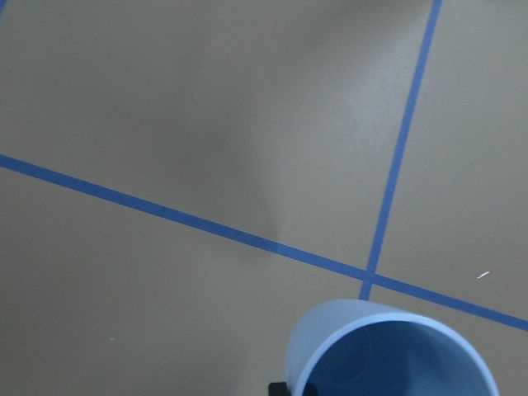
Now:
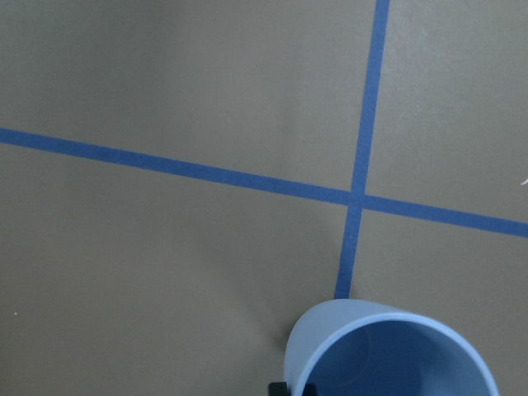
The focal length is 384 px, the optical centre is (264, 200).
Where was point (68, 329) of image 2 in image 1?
[156, 353]
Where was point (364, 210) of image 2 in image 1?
[373, 285]
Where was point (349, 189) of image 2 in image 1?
[364, 268]
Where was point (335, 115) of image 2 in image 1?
[362, 214]
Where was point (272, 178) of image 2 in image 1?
[315, 255]
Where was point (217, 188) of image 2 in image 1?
[275, 258]
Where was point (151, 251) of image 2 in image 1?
[223, 300]
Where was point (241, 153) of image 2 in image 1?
[295, 234]
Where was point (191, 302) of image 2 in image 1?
[248, 340]
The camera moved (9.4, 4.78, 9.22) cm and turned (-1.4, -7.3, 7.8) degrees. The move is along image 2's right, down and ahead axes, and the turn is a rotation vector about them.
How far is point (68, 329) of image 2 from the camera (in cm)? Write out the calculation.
Same point in image 1: (156, 353)
Lens distortion: small
Corrected for the turn = (156, 353) rotated by (1.4, 7.3, -7.8) degrees = (228, 348)
Shift in x = 228 - 68 = 160 px
Pixels from centre = 228 - 264 = -36 px
Depth = (focal length × move right - pixels from centre × move ahead) / shift = (384 × 9.4 - (-36) × 9.22) / 160 = (3609.6 - (-331.92)) / 160 = 3941.52 / 160 = 24.6 cm
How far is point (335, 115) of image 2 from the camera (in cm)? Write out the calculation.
Same point in image 1: (362, 214)
Lens distortion: small
Corrected for the turn = (362, 214) rotated by (1.4, 7.3, -7.8) degrees = (416, 188)
Shift in x = 416 - 335 = 81 px
Pixels from centre = 416 - 264 = 152 px
Depth = (focal length × move right - pixels from centre × move ahead) / shift = (384 × 9.4 - 152 × 9.22) / 81 = (3609.6 - 1401.44) / 81 = 2208.16 / 81 = 27.3 cm
